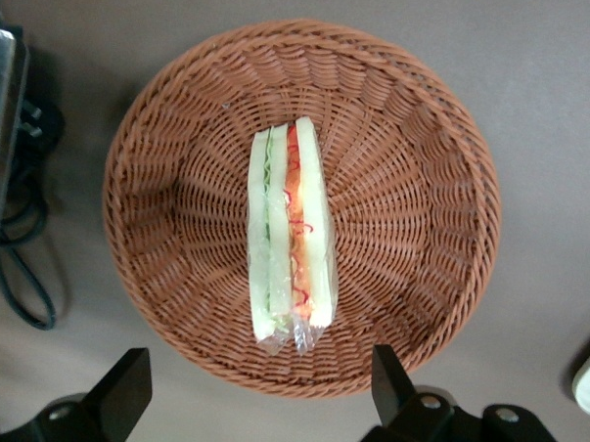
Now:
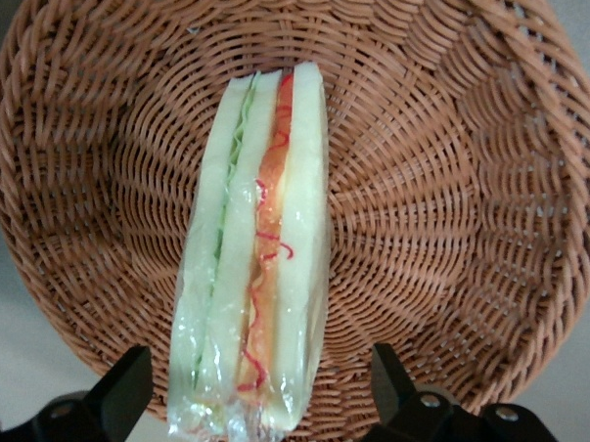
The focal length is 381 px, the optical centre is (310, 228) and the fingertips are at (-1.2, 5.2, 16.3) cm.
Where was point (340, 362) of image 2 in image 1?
[352, 322]
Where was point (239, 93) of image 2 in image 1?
[262, 141]
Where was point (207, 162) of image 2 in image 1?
[251, 186]
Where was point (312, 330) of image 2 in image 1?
[331, 275]
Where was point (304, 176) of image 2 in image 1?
[312, 184]
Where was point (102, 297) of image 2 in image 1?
[176, 296]
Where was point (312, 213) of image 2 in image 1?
[320, 204]
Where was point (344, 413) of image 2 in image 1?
[361, 356]
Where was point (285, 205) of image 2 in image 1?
[303, 202]
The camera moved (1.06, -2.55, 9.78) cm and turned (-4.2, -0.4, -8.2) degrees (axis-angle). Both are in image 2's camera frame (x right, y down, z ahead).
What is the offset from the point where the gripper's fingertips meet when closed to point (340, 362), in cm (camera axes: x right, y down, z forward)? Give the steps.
Match in image 1: (352, 322)
Lens distortion: small
With the camera's turn undone = (352, 322) rotated by (4.2, 0.4, 8.2) degrees = (342, 298)
Disparity in y = 298 − 362 = -64 px
Pixels from centre = 298 − 228 = 70 px
Depth = (focal length × move down − pixels from centre × move ahead) ÷ disparity = (381 × (-2.55) − 70 × 9.78) ÷ (-64) = (-971.55 − 684.6) ÷ (-64) = -1656.15 ÷ (-64) = 25.9 cm
Right of the camera = (x − centre x) × depth ÷ focal length = (340 − 310) × 25.9 ÷ 381 = 2.0 cm
Down from the camera = (y − centre y) × depth ÷ focal length = (362 − 228) × 25.9 ÷ 381 = 9.1 cm
From the fingertips = (right, down, depth) − fingertips = (2.0, 9.1, 25.9) − (-1.2, 5.2, 16.3) = (3.2, 3.9, 9.6) cm
Between the fingers? no
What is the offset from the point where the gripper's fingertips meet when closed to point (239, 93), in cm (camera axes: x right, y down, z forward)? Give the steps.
Match in image 1: (262, 141)
Lens distortion: small
With the camera's turn undone = (262, 141) rotated by (4.2, 0.4, 8.2) degrees = (279, 105)
Disparity in x = 279 − 239 = 40 px
Pixels from centre = 279 − 310 = -31 px
Depth = (focal length × move right − pixels from centre × move ahead) ÷ disparity = (381 × 1.06 − (-31) × 9.78) ÷ 40 = (403.86 − (-303.18)) ÷ 40 = 707.04 ÷ 40 = 17.7 cm
Right of the camera = (x − centre x) × depth ÷ focal length = (239 − 310) × 17.7 ÷ 381 = -3.3 cm
Down from the camera = (y − centre y) × depth ÷ focal length = (93 − 228) × 17.7 ÷ 381 = -6.3 cm
From the fingertips = (right, down, depth) − fingertips = (-3.3, -6.3, 17.7) − (-1.2, 5.2, 16.3) = (-2.1, -11.5, 1.4) cm
Between the fingers? no
